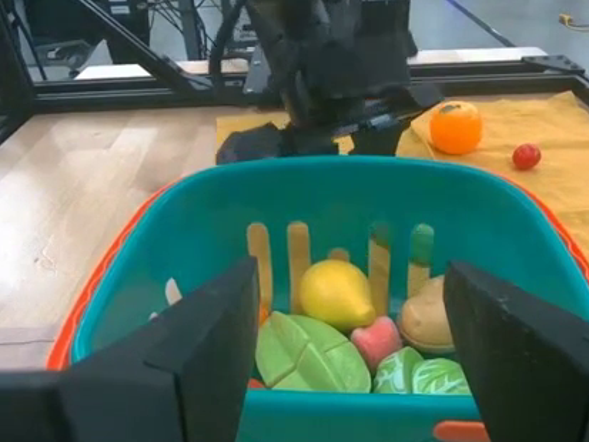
what depth is the small red tomato near x=525, y=157 at
435 millimetres

What's the camera's distance to the spot at pixel x=149, y=57?
558 millimetres

Give me the range from the camera to the lemon near x=337, y=291.
277 millimetres

is the spot at pixel x=163, y=97 closer than 300 millimetres to the camera
Write 1 for yes and 0 for no.
0

Can you tell how far the spot at pixel x=491, y=218 is from the camera?
265 millimetres

